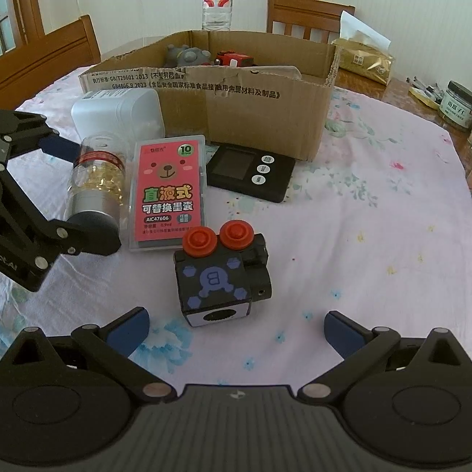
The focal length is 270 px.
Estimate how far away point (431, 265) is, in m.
0.173
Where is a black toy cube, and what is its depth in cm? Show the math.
Location: (221, 272)
Edge pixels: (177, 280), (266, 263)
Apparent size = √((266 − 177)² + (280 − 263)²) = 91 px
Real size ≈ 4.8 cm
Depth = focal length × real size / apparent size = 270 × 4.8 / 91 = 14.2 cm
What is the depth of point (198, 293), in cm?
13.1
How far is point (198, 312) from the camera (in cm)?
12.9
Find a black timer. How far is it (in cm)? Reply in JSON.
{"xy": [261, 174], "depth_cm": 20.9}
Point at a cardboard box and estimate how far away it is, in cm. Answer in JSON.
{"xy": [235, 105], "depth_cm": 19.8}
